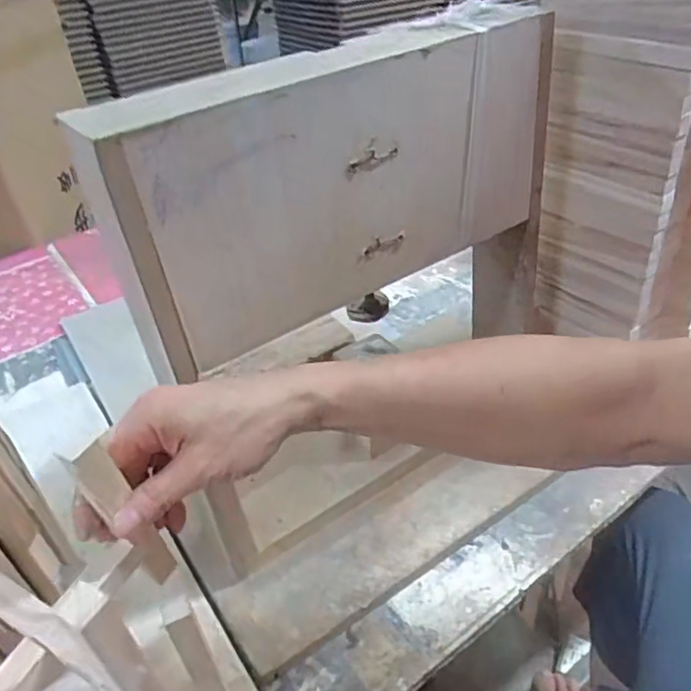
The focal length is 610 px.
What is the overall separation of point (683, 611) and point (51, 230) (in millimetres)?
1152

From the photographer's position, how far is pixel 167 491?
37.1 centimetres

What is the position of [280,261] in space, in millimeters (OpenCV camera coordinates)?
(-48, -62, 452)

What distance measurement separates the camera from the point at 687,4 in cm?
44.9

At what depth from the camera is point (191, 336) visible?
1.403 feet

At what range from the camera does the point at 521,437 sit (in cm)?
39.8

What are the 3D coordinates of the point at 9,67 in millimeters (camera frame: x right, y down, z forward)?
(-607, -502, 1125)

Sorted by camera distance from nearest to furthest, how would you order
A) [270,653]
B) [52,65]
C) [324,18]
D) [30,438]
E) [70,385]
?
1. [270,653]
2. [30,438]
3. [70,385]
4. [52,65]
5. [324,18]

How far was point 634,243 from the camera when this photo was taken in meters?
0.581

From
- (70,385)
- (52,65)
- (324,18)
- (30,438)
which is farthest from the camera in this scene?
(324,18)

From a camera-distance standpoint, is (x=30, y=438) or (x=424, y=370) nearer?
(x=424, y=370)

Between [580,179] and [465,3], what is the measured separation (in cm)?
20.3

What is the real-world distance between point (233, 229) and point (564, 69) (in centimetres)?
35.0

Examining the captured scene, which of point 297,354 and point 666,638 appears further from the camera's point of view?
point 297,354

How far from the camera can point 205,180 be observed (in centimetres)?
38.6

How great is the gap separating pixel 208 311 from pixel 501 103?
0.295 metres

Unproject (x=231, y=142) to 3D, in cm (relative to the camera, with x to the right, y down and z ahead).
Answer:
(-6.9, -12.4, 37.8)

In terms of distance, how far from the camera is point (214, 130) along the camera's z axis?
371mm

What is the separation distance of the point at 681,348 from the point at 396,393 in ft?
0.584

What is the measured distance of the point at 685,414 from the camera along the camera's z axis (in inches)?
14.20

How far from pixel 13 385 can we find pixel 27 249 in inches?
15.60

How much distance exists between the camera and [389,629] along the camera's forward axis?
1.798ft

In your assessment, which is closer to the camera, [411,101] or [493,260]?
[411,101]
